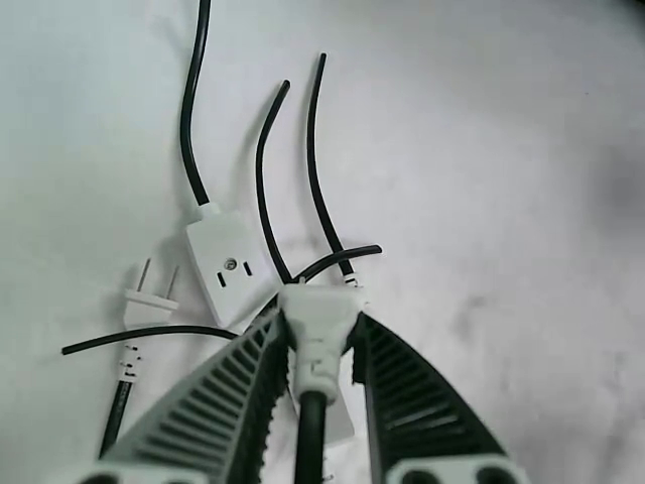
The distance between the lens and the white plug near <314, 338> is 0.12 m.
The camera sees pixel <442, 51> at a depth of 0.26 m.
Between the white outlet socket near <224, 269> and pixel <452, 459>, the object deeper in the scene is the white outlet socket near <224, 269>.
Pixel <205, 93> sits 0.24 m from the camera.
